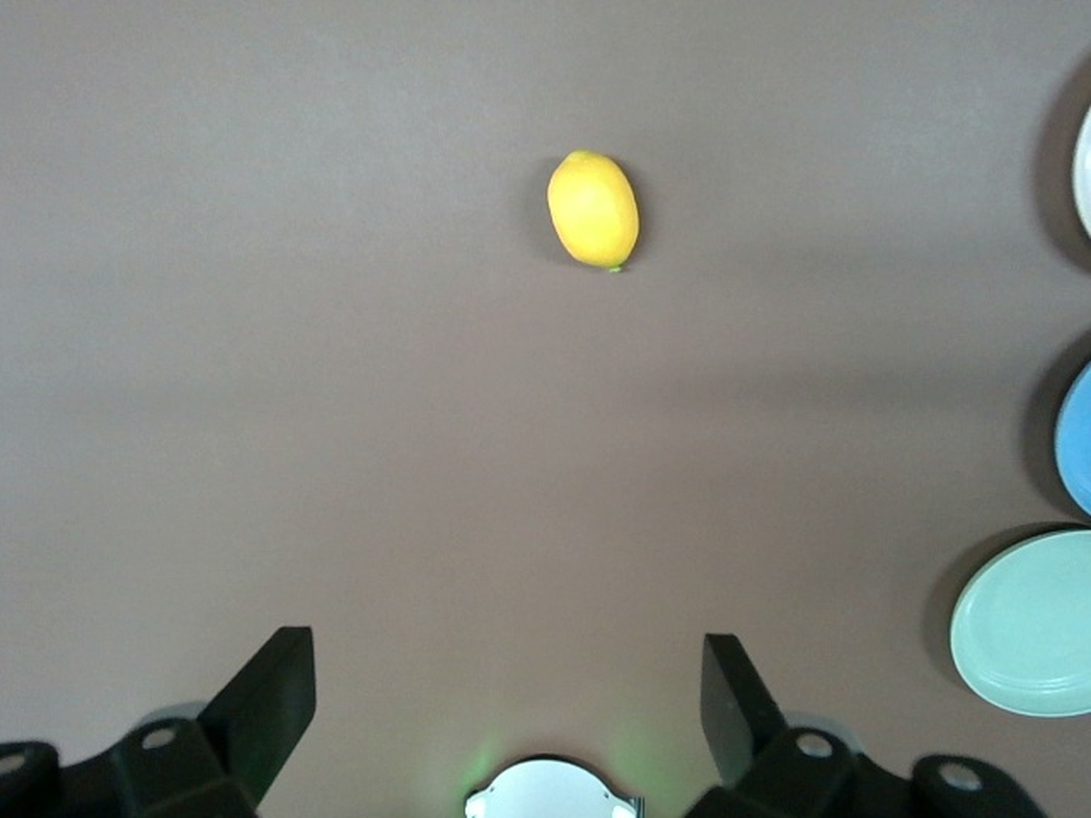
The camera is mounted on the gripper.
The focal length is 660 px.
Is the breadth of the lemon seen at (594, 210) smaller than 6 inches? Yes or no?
Yes
